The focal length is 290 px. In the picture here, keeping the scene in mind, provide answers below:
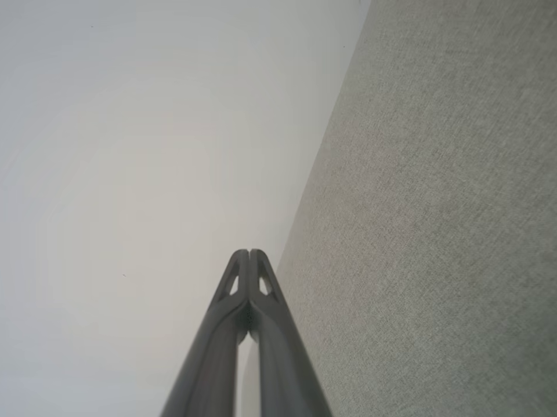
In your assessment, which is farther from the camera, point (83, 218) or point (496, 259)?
point (83, 218)

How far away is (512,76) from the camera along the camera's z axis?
0.140 meters

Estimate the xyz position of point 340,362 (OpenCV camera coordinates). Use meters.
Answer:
(0.051, 0.128, 0.242)

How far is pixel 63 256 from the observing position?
0.584 m

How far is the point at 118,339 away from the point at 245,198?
1.675ft

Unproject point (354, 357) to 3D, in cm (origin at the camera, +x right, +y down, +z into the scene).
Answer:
(5.8, 11.4, 22.5)

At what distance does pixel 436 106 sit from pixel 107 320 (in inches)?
31.54

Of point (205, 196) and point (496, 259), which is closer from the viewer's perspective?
point (496, 259)

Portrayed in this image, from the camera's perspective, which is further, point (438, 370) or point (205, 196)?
point (205, 196)

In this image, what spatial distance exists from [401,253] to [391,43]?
0.580 ft

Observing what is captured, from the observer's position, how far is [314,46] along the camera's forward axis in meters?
0.500

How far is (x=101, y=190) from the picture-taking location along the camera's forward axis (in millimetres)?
540

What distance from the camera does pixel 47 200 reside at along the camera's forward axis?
20.60 inches

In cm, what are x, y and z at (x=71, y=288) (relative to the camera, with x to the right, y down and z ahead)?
(-49.2, 19.3, 62.6)

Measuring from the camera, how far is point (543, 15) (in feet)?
0.424

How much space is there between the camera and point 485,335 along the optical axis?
138 mm

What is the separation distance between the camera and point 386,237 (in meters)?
0.210

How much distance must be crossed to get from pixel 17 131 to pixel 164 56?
0.988ft

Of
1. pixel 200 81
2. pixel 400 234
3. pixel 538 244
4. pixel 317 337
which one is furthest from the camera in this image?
pixel 200 81

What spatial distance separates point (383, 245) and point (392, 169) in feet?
0.178

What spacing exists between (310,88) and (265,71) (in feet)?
0.292

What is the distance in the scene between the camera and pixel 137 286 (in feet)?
2.089

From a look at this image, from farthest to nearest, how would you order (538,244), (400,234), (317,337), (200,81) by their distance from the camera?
(200,81) > (317,337) > (400,234) > (538,244)
